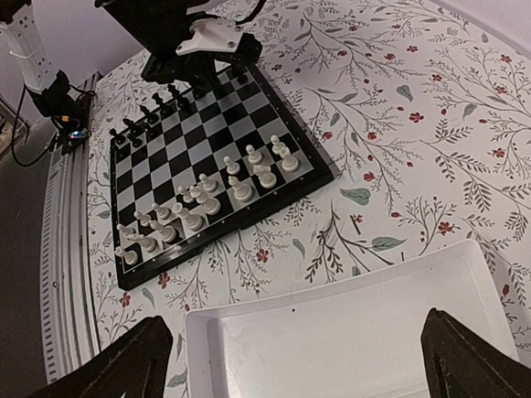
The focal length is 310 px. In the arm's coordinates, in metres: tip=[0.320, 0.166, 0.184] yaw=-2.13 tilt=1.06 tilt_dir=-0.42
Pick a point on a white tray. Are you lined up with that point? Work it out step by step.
White tray: at (342, 338)
Where the gripper would land if lowered straight down: (346, 349)
Offset right in the image ≈ -0.003 m
Offset up in the image ≈ 0.011 m
Image right, in the arm's axes = (cos(yaw), sin(yaw)) = (cos(-2.13), sin(-2.13)) = (-0.531, -0.848)
Image up, in the arm's axes = (-sin(yaw), cos(yaw)) = (0.848, -0.531)
Move = offset right × image right + offset up × image up = -0.003 × (-0.531, -0.848) + 0.011 × (0.848, -0.531) = (0.011, -0.003) m
Goal = tip + move = (0.320, 0.166) + (0.011, -0.003) = (0.331, 0.163) m
Distance to move = √(0.011² + (-0.003)²) = 0.011 m
Lined up (within 0.02 m)? 0.011 < 0.02, so yes
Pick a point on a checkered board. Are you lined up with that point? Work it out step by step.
Checkered board: at (237, 116)
Where the gripper would land if lowered straight down: (346, 349)
Offset right in the image ≈ -0.113 m
Offset up in the image ≈ 0.288 m
Image right, in the arm's axes = (cos(yaw), sin(yaw)) = (cos(-2.13), sin(-2.13)) = (-0.531, -0.848)
Image up, in the arm's axes = (-sin(yaw), cos(yaw)) = (0.848, -0.531)
Move = offset right × image right + offset up × image up = -0.113 × (-0.531, -0.848) + 0.288 × (0.848, -0.531) = (0.304, -0.057) m
Goal = tip + move = (0.320, 0.166) + (0.304, -0.057) = (0.624, 0.109) m
Distance to move = √(0.304² + (-0.057)²) = 0.309 m
Lined up (within 0.02 m)? 0.309 ≥ 0.02, so no
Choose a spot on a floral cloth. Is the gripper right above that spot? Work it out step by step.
Floral cloth: at (450, 139)
Where the gripper would land if lowered straight down: (346, 349)
Offset right in the image ≈ 0.140 m
Offset up in the image ≈ 0.200 m
Image right, in the arm's axes = (cos(yaw), sin(yaw)) = (cos(-2.13), sin(-2.13)) = (-0.531, -0.848)
Image up, in the arm's axes = (-sin(yaw), cos(yaw)) = (0.848, -0.531)
Move = offset right × image right + offset up × image up = 0.140 × (-0.531, -0.848) + 0.200 × (0.848, -0.531) = (0.095, -0.225) m
Goal = tip + move = (0.320, 0.166) + (0.095, -0.225) = (0.415, -0.059) m
Distance to move = √(0.095² + (-0.225)²) = 0.244 m
Lined up (within 0.02 m)? 0.244 ≥ 0.02, so no
